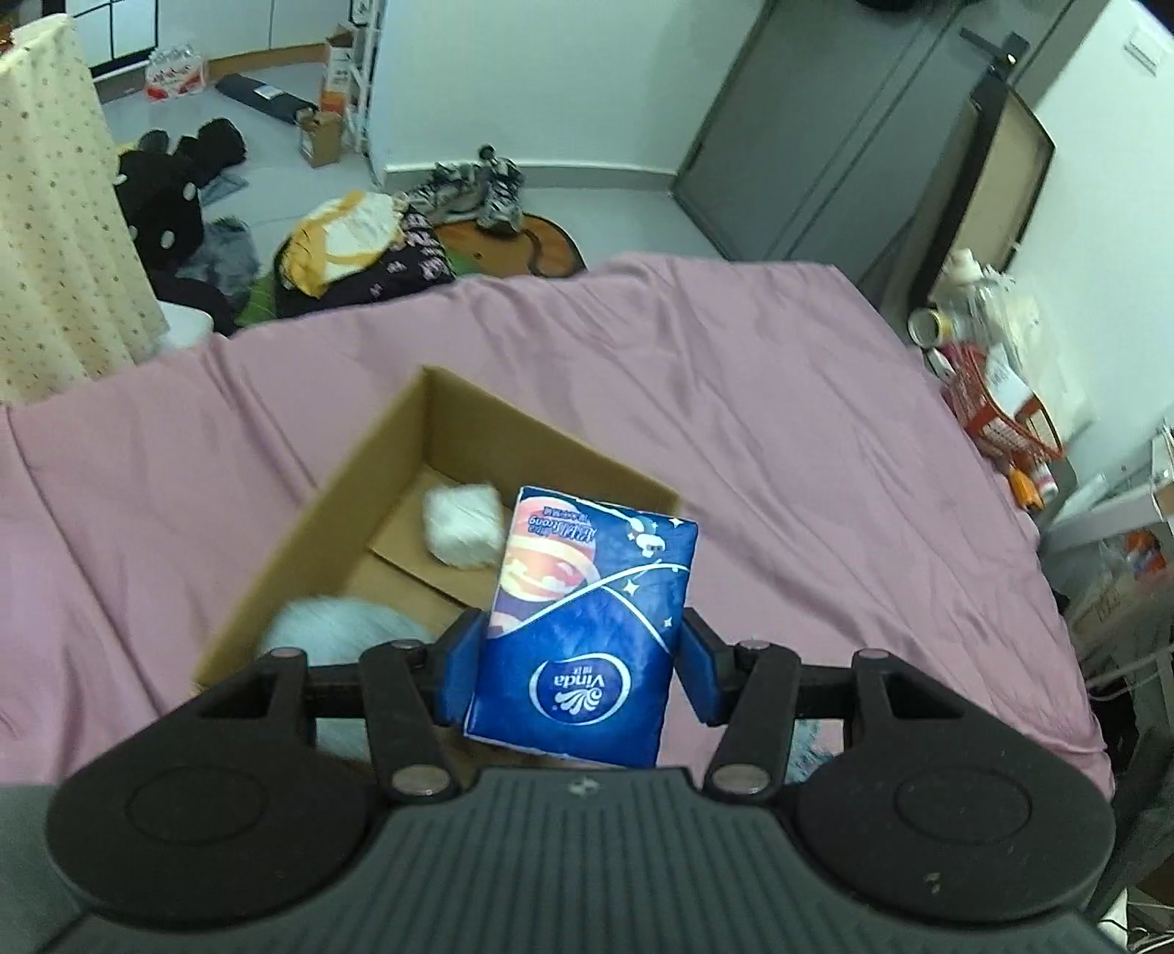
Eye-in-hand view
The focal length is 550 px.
Operator: Quick one: is the blue Vinda tissue pack under 6.9 cm wide? (Y/N)
Robot: Y
Operator: How far from the grey fluffy ball @ (330, 624) is the open cardboard box @ (352, 500)?
Robot: 7.7 cm or so.
Operator: Which one is more distant from the lens: the open cardboard box or the pink sheet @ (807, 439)?
Robot: The pink sheet.
